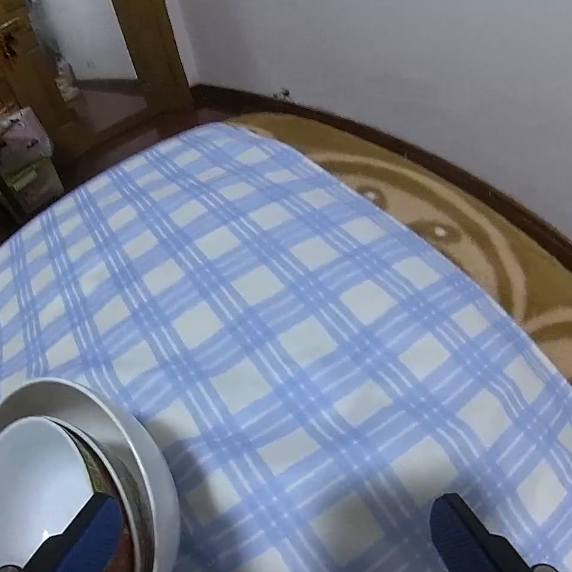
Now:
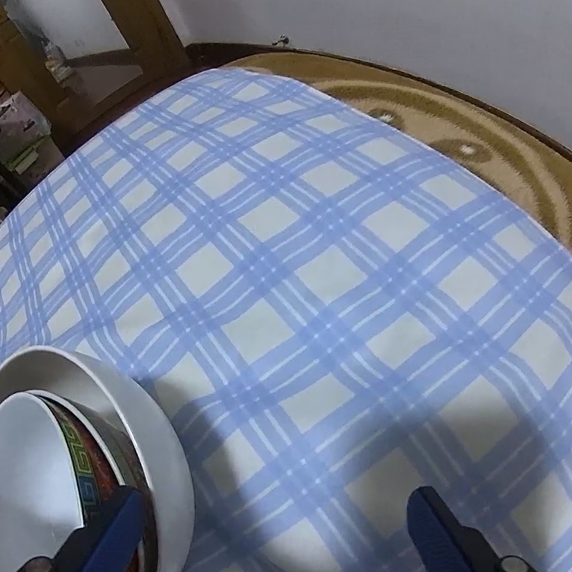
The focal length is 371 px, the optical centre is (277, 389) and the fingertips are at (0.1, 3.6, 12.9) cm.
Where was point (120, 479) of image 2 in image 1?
[126, 501]
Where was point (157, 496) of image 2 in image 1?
[155, 521]
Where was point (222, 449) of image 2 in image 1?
[204, 484]
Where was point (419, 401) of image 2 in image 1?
[374, 454]
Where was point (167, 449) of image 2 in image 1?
[162, 480]
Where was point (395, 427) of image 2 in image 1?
[353, 475]
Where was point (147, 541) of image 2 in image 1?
[144, 558]
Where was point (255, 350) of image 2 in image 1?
[238, 402]
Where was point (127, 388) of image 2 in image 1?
[131, 424]
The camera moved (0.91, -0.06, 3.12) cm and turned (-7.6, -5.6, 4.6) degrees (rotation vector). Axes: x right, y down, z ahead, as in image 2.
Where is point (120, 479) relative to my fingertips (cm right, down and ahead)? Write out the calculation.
In image 1: (126, 501)
Lens distortion: significant, but it mostly cancels in the depth
Corrected for the turn = (126, 501) rotated by (7.6, 5.6, -4.6) degrees = (178, 456)
Disparity in x = 178 - 120 = 58 px
Pixels from centre = 178 - 277 = -99 px
Depth = (focal length * move right - pixels from centre * move ahead) / disparity = (371 * 0.91 - (-99) * 3.12) / 58 = (337.61 - (-308.88)) / 58 = 646.49 / 58 = 11.1 cm
Right of the camera ≈ -5.1 cm
Down from the camera ≈ 2.9 cm
Offset = (right, down, depth) - fingertips = (-5.1, 2.9, 11.1) - (0.1, 3.6, 12.9) = (-5.2, -0.7, -1.8) cm
If I closed now, would that point be between the fingertips? no
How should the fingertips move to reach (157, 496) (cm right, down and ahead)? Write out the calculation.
In image 1: (155, 521)
Lens distortion: significant, but it mostly cancels in the depth
Corrected for the turn = (155, 521) rotated by (7.6, 5.6, -4.6) degrees = (206, 472)
Disparity in x = 206 - 157 = 49 px
Pixels from centre = 206 - 277 = -71 px
Depth = (focal length * move right - pixels from centre * move ahead) / disparity = (371 * 0.91 - (-71) * 3.12) / 49 = (337.61 - (-221.52)) / 49 = 559.13 / 49 = 11.4 cm
Right of the camera ≈ -4.0 cm
Down from the camera ≈ 3.5 cm
Offset = (right, down, depth) - fingertips = (-4.0, 3.5, 11.4) - (0.1, 3.6, 12.9) = (-4.1, -0.1, -1.5) cm
If I closed now, would that point be between the fingertips? maybe
